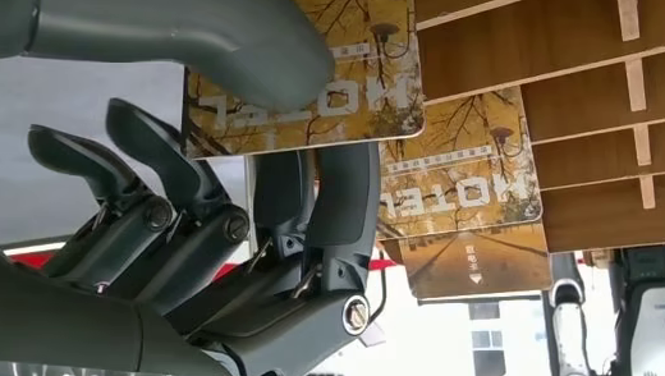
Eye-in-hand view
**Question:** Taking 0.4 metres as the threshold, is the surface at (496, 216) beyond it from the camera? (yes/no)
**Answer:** No

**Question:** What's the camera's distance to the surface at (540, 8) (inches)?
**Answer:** The surface at (540, 8) lies at roughly 5.5 inches from the camera.

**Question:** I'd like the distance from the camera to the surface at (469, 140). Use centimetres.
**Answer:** The depth of the surface at (469, 140) is 16.8 centimetres.

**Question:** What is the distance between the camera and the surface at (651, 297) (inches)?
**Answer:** In this image, the depth of the surface at (651, 297) is roughly 67.2 inches.

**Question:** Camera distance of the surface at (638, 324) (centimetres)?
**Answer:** From the lens, the surface at (638, 324) is about 170.6 centimetres away.

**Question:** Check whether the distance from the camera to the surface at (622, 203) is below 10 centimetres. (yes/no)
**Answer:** No

